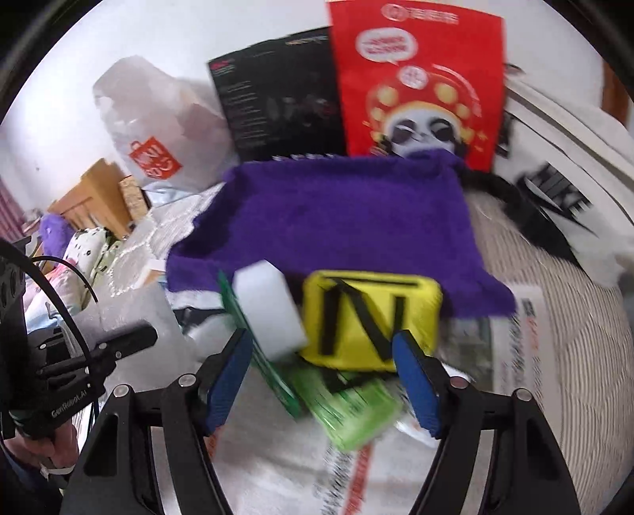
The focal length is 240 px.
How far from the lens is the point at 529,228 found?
227mm

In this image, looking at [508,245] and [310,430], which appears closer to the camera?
[310,430]

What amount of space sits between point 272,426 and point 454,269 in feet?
0.709

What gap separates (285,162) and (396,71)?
218 mm

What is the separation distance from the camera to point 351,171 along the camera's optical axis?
33.3 centimetres

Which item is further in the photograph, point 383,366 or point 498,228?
point 498,228

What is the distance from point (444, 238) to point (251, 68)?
0.371m

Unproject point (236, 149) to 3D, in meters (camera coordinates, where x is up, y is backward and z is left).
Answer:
(0.228, -0.402, 0.163)

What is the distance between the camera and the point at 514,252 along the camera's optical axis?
0.226m

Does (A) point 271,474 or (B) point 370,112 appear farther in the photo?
(B) point 370,112

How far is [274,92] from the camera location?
0.302 meters

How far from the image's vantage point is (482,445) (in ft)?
0.383

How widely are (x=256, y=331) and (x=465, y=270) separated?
176 millimetres

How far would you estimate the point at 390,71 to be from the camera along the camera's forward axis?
0.769ft

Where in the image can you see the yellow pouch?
[371,317]

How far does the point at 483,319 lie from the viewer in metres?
0.185

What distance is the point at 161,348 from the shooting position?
0.160 meters

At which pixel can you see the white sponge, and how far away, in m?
(272, 309), 0.143 m

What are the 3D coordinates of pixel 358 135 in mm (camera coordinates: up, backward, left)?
(202, -326, -54)
